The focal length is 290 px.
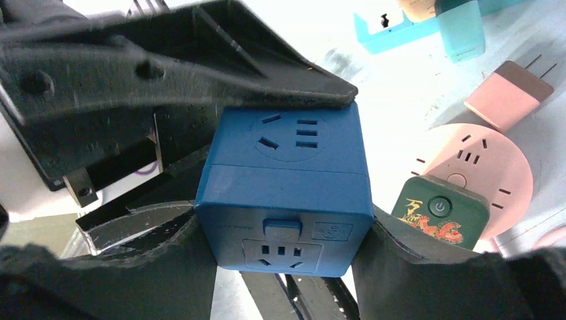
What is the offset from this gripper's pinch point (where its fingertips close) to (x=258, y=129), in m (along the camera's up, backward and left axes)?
(0.030, 0.039, 0.009)

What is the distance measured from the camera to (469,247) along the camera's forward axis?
0.188 meters

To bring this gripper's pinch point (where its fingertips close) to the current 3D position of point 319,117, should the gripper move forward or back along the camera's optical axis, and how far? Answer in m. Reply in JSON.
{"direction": "back", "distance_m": 0.033}

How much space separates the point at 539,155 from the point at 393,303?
0.789ft

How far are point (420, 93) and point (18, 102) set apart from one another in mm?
299

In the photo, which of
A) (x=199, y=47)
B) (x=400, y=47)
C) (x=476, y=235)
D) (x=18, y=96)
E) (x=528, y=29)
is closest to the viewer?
(x=18, y=96)

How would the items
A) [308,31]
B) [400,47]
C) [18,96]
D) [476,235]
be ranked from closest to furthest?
[18,96] → [476,235] → [400,47] → [308,31]

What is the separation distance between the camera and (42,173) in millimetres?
130

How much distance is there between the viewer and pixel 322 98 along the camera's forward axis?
0.385 feet

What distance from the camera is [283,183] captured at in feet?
0.311

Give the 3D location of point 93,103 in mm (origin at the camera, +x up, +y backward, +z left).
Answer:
(20, -99, 67)

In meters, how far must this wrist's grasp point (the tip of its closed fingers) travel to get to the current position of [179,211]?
0.056

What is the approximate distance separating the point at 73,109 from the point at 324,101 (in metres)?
0.092

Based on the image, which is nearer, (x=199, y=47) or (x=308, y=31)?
(x=199, y=47)

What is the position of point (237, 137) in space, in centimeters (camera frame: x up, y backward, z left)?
(0.8, -10.7, 1.8)

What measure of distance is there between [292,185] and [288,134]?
0.023 metres

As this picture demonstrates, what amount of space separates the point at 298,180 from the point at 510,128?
0.243m

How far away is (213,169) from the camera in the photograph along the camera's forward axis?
97 mm

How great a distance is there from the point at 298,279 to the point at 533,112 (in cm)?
29.8

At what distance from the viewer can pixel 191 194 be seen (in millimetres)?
156

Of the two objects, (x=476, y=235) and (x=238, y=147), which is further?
(x=476, y=235)

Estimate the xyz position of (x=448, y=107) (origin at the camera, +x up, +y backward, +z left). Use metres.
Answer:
(0.051, -0.272, -0.155)

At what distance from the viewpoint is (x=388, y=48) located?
0.991 ft

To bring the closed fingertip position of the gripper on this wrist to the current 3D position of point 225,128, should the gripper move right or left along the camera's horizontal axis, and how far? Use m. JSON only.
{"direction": "left", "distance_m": 0.022}

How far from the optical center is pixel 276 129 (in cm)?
11.0

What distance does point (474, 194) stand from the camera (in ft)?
0.711

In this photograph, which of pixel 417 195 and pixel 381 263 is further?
pixel 417 195
